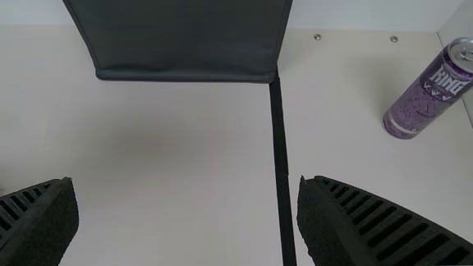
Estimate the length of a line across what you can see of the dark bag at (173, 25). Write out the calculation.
Physical size ≈ 29.1 cm
Opposite edges: (76, 25), (286, 25)
Size in pixels = 286 - 76 = 210 px
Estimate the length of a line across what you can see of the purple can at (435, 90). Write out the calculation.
Physical size ≈ 5.3 cm
Opposite edges: (420, 76), (450, 105)
Size in pixels = √((450 - 420)² + (105 - 76)²) = 42 px
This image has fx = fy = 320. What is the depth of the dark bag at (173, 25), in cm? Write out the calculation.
Distance = focal length · physical size / size in pixels = 320 · 29.1 / 210 = 44.3 cm
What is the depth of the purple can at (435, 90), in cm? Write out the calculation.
Distance = focal length · physical size / size in pixels = 320 · 5.3 / 42 = 40.4 cm
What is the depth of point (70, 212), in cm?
10.8
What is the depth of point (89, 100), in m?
0.523
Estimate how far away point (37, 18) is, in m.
0.578
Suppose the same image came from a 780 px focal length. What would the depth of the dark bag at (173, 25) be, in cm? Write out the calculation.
Distance = focal length · physical size / size in pixels = 780 · 29.1 / 210 = 108.1 cm
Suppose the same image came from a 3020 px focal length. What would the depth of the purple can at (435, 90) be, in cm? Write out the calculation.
Distance = focal length · physical size / size in pixels = 3020 · 5.3 / 42 = 381.1 cm
